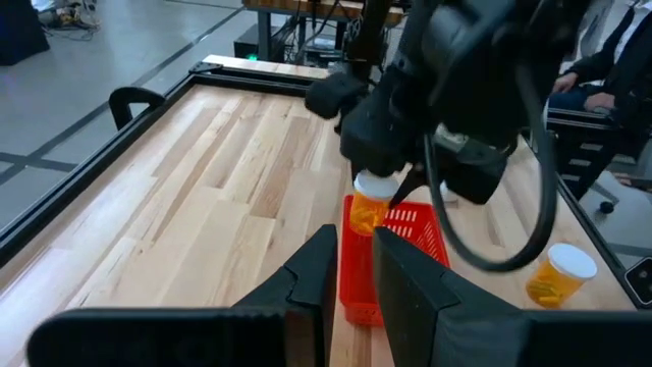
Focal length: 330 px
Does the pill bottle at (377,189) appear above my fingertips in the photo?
yes
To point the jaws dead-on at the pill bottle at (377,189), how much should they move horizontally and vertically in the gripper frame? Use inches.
right 1.6 in and down 2.5 in
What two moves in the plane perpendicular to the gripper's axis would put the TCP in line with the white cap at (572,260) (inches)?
right 9.9 in and down 5.5 in
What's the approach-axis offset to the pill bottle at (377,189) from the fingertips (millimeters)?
about 224 mm
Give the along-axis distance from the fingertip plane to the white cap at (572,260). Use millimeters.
about 207 mm
